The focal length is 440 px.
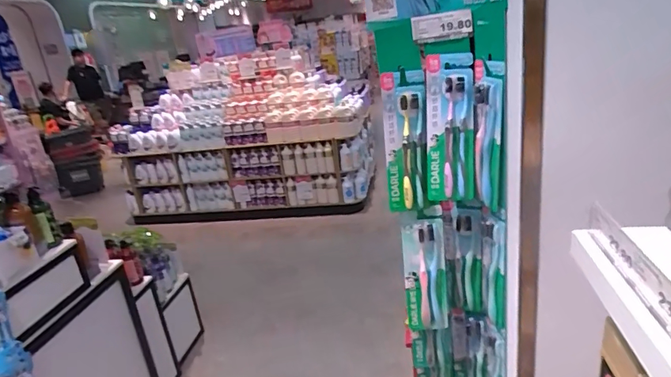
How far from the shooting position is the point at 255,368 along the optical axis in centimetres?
217.5

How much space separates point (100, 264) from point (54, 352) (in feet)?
1.650

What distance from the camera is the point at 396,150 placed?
716 mm

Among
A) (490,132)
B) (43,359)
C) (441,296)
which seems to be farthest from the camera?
(43,359)

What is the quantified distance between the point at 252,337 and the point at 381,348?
2.182 feet

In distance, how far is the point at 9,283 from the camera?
121.4 cm

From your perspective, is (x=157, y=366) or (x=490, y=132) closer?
(x=490, y=132)

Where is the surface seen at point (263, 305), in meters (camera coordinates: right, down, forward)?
(-0.394, 0.642, 2.434)

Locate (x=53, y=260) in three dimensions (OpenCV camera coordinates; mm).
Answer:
(-899, 228, 1412)

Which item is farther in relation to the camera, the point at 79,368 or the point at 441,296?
the point at 79,368

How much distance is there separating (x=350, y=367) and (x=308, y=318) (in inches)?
13.40

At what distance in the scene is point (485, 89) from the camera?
2.111 ft

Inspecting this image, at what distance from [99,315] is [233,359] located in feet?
2.227

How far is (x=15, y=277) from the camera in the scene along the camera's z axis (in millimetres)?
1228

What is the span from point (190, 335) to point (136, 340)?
0.334 m

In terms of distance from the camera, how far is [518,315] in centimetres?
71.8

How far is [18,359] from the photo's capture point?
1216 millimetres

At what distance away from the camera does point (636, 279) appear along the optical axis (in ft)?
1.163

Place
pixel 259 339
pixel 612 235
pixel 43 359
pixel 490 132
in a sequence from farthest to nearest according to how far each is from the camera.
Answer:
1. pixel 259 339
2. pixel 43 359
3. pixel 490 132
4. pixel 612 235

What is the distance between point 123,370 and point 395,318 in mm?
1274

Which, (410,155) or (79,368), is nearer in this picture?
(410,155)

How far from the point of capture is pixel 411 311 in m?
0.785

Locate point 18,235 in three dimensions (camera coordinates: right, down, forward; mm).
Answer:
(-898, 133, 1255)
